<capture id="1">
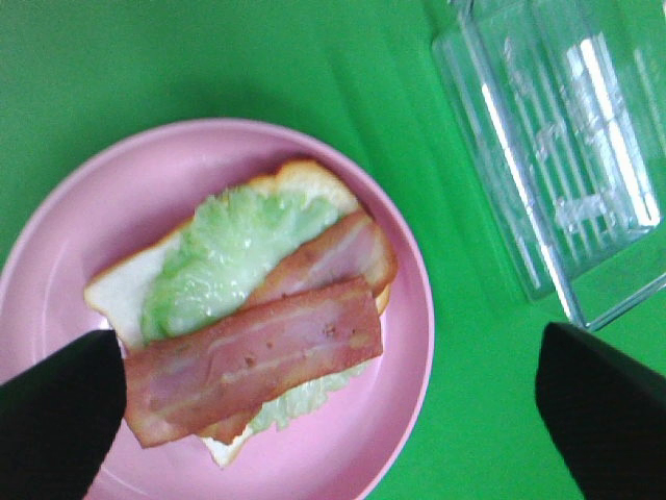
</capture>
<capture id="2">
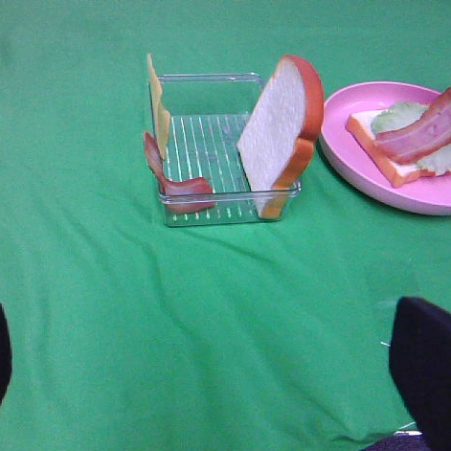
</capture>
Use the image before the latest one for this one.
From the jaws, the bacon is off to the left as seen in the photo.
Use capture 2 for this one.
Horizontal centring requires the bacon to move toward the left.
